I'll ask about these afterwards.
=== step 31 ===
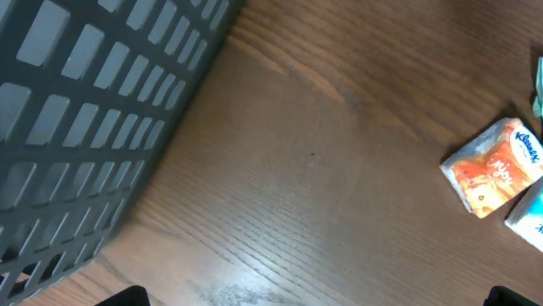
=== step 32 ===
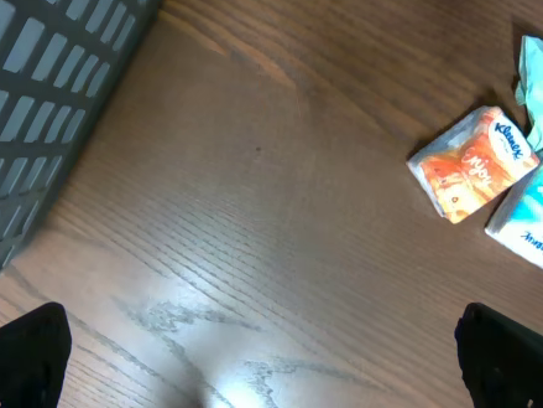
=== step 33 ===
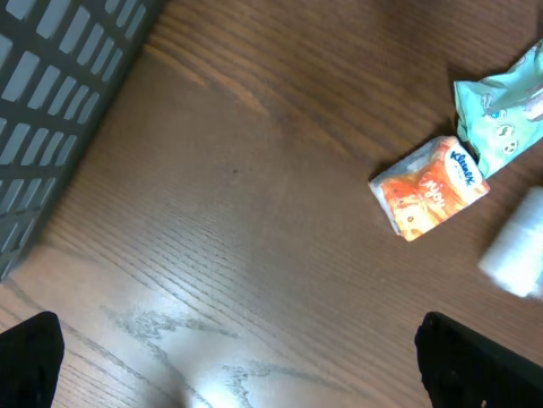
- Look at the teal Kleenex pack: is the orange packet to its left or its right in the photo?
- left
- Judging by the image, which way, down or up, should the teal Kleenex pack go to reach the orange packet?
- down
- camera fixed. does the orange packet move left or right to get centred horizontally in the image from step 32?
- left
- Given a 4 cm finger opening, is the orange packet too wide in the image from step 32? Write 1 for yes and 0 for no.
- 1
